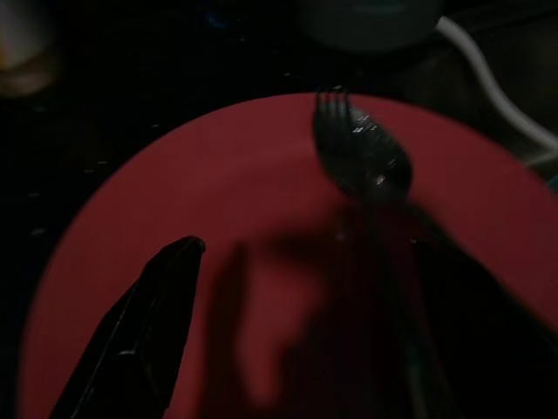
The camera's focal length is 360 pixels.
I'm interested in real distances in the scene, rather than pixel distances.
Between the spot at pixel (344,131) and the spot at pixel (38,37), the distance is 22.6 centimetres.
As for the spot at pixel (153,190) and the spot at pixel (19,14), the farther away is the spot at pixel (19,14).
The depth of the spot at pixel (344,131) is 17.5 centimetres.
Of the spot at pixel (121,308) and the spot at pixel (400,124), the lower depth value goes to the spot at pixel (121,308).
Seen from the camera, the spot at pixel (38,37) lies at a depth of 24.5 centimetres.
